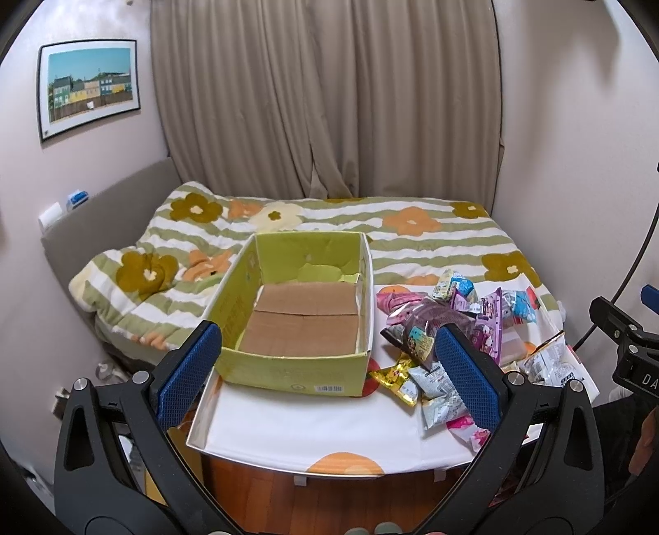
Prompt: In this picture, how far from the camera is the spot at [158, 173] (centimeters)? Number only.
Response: 125.0

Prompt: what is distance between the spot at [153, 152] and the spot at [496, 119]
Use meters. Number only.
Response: 2.106

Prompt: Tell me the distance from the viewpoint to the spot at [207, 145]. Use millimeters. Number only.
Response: 1388

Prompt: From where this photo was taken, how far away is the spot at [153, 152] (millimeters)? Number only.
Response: 1244

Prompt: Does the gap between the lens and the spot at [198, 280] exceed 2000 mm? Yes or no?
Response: no

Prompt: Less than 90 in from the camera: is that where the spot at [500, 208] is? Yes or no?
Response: yes

